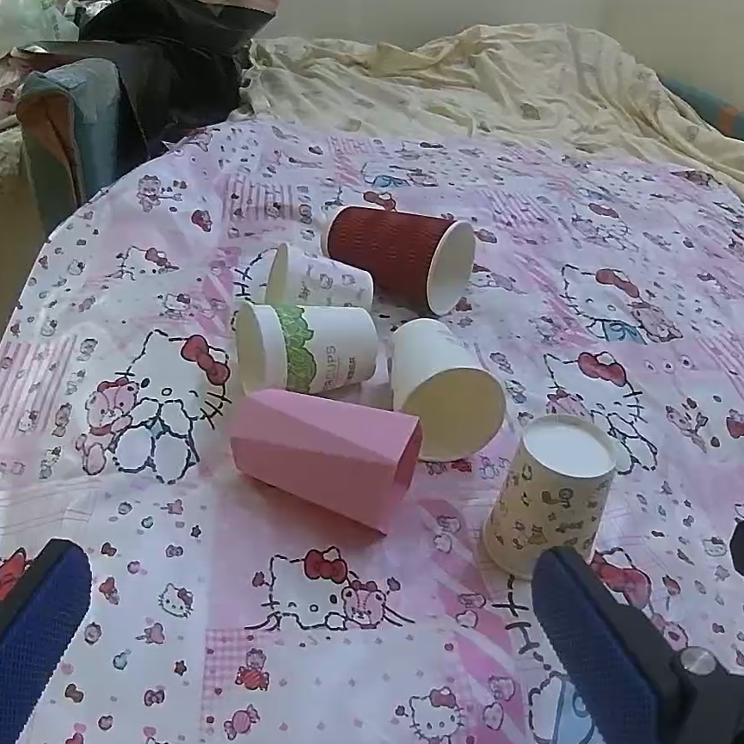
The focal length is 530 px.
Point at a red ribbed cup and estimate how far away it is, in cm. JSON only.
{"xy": [402, 254], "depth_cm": 42.9}
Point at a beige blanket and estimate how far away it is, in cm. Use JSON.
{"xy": [522, 77], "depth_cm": 121.1}
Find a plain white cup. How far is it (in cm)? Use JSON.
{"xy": [445, 387], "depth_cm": 29.8}
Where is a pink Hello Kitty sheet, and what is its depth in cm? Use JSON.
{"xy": [307, 705], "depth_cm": 19.9}
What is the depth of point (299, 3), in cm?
132.8
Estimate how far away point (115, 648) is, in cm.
21.0
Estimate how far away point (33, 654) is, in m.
0.08
